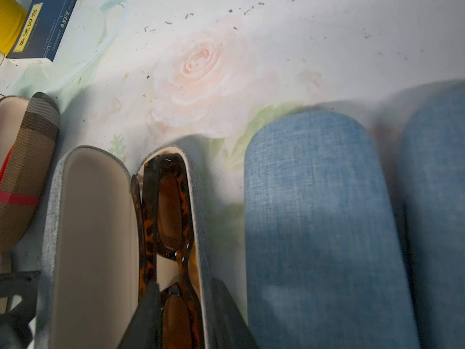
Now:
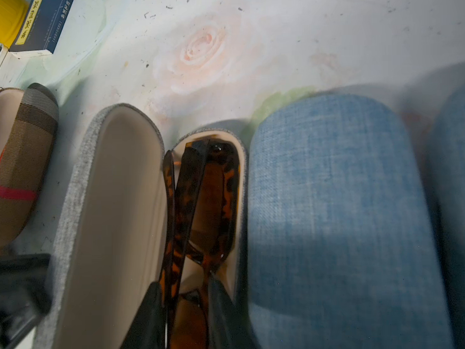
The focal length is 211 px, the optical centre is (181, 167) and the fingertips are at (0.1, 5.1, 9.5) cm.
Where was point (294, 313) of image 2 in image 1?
[286, 300]
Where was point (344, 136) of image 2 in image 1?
[323, 148]
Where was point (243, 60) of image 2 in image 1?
[238, 75]
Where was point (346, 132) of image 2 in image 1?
[325, 144]
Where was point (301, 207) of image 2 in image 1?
[290, 209]
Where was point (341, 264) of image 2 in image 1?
[324, 256]
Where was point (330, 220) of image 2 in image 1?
[314, 220]
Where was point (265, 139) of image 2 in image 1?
[257, 150]
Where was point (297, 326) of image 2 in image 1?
[289, 310]
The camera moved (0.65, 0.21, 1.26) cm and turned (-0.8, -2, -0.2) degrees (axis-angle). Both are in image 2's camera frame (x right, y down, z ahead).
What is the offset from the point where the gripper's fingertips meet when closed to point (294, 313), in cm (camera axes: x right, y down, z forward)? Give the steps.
In image 1: (286, 300)
Lens distortion: small
Without the rotation = (286, 300) rotated by (0.8, 2, 0.2) degrees = (294, 299)
Shift in y = 299 - 313 = -14 px
Pixels from centre = 299 - 167 = 132 px
Depth = (focal length * move down - pixels from centre * move ahead) / shift = (211 * 0.21 - 132 * 1.26) / (-14) = (44.31 - 166.32) / (-14) = -122.01 / (-14) = 8.7 cm
Right of the camera ~ 4.7 cm
Down from the camera ~ 5.6 cm
From the fingertips = (right, down, depth) - fingertips = (4.7, 5.6, 8.7) - (0.1, 5.1, 9.5) = (4.6, 0.5, -0.8) cm
Would the fingertips close on that exact spot? maybe
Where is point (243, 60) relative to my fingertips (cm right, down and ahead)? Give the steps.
In image 1: (238, 75)
Lens distortion: small
Without the rotation = (238, 75) rotated by (0.8, 2, 0.2) degrees = (247, 71)
Shift in y = 71 - 60 = 11 px
Pixels from centre = 71 - 167 = -96 px
Depth = (focal length * move down - pixels from centre * move ahead) / shift = (211 * 0.21 - (-96) * 1.26) / 11 = (44.31 - (-120.96)) / 11 = 165.27 / 11 = 15.0 cm
Right of the camera ~ 4.4 cm
Down from the camera ~ -7.0 cm
From the fingertips = (right, down, depth) - fingertips = (4.4, -7.0, 15.0) - (0.1, 5.1, 9.5) = (4.3, -12.1, 5.5) cm
Would the fingertips close on that exact spot? no
